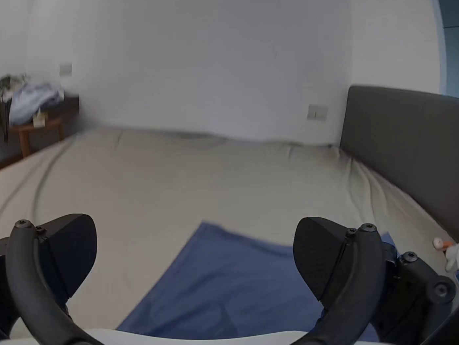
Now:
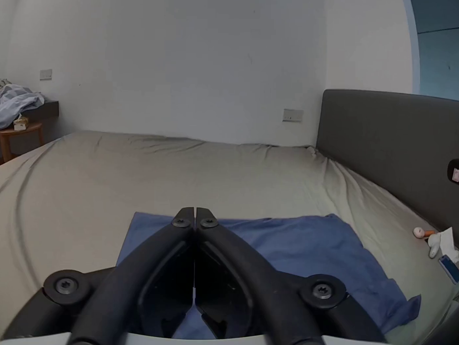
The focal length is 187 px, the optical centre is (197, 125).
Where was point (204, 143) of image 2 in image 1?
[227, 139]
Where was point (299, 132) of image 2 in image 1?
[323, 130]
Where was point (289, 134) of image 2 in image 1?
[313, 132]
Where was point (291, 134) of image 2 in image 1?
[315, 132]
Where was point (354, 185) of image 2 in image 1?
[378, 190]
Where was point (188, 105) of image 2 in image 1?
[210, 101]
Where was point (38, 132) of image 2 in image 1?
[57, 127]
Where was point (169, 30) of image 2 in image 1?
[190, 24]
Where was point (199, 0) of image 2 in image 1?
out of view
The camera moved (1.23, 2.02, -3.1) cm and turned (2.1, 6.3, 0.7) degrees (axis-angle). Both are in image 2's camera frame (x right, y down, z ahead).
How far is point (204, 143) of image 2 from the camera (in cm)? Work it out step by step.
Match in image 1: (227, 139)
Lens distortion: small
Corrected for the turn = (227, 139) rotated by (-2.1, -6.3, -0.7) degrees = (206, 145)
Shift in x = 206 − 204 = 2 px, too small to triangulate
Estimated depth ≈ 136.0 cm
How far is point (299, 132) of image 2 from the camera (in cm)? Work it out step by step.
Match in image 1: (323, 130)
Lens distortion: too large to triangulate
Estimated depth ≈ 138.4 cm
